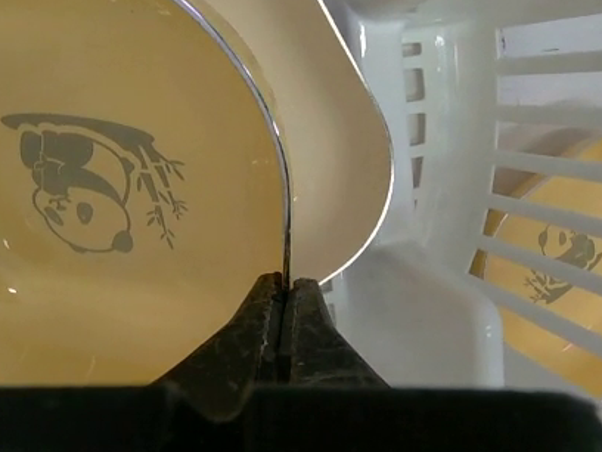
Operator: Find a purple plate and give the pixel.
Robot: I can't spot any purple plate.
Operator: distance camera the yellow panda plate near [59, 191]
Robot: 0.186 meters or so.
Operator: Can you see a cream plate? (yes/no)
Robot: yes
